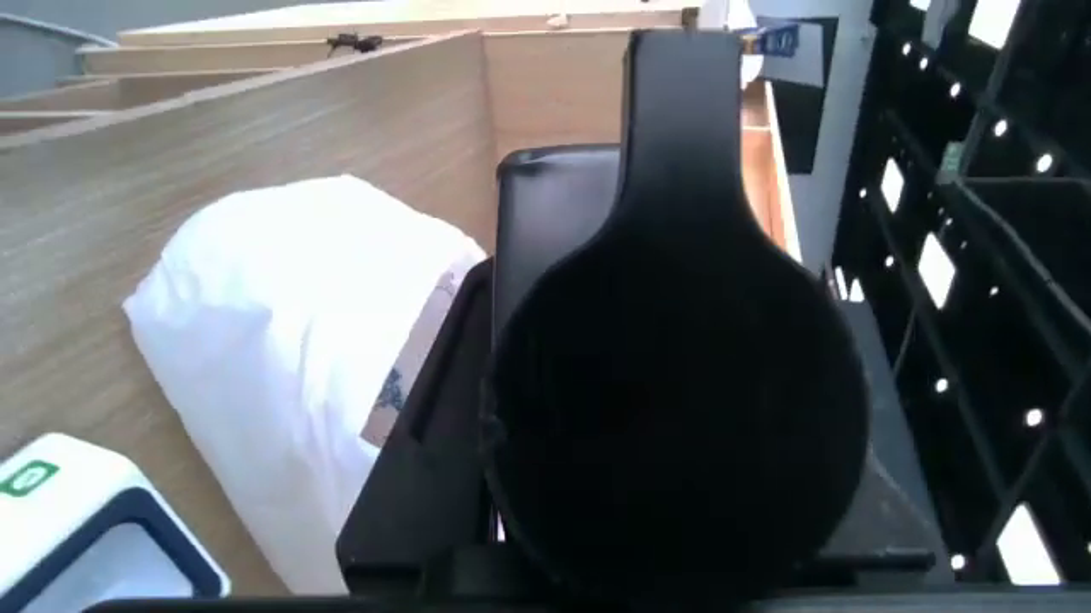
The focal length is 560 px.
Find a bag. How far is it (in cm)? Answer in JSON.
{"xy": [278, 300], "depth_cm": 29.2}
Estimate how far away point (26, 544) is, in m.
0.209
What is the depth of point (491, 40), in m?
0.674
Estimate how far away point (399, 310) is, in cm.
29.7
